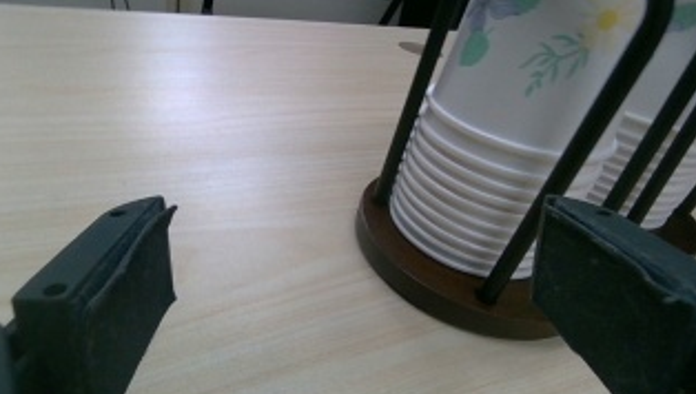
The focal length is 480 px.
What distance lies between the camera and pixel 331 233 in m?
0.216

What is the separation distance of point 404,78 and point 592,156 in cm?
26.9

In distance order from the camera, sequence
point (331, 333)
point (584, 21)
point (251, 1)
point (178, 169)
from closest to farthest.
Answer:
point (584, 21), point (331, 333), point (178, 169), point (251, 1)

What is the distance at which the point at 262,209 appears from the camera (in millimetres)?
220

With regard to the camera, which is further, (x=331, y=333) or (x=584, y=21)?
(x=331, y=333)

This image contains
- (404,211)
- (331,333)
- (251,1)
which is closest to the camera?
(331,333)

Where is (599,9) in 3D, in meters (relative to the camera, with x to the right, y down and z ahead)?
(0.073, -0.055, 0.146)

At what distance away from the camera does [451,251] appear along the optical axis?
18.9cm

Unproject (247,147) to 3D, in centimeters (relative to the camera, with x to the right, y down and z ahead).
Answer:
(-5.7, -2.8, 26.5)

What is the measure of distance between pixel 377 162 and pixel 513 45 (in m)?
0.133

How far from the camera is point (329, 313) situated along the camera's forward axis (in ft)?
0.577

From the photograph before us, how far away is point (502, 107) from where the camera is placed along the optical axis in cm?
16.4

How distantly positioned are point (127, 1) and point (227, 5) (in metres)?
0.294

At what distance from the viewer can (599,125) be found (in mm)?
140

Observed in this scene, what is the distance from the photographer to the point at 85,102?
265mm

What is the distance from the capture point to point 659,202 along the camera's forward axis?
0.817ft

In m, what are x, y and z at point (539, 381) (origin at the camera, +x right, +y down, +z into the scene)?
(0.066, 0.064, 0.173)

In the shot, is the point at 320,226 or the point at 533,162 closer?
the point at 533,162

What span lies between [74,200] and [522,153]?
0.176 metres

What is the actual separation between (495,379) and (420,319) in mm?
32

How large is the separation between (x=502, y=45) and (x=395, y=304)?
0.100 metres

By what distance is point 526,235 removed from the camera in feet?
0.544
